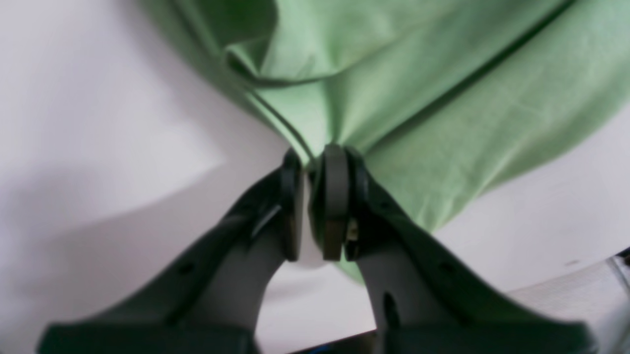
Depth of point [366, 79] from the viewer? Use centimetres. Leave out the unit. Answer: 10.5
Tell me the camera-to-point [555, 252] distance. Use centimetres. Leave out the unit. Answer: 13.5
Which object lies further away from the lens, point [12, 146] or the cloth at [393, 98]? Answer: point [12, 146]
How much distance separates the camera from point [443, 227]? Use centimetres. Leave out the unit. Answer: 13.2
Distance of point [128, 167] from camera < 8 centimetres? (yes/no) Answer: No
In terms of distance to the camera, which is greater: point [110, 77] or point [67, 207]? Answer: point [67, 207]
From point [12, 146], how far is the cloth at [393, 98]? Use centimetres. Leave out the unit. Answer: 18.9
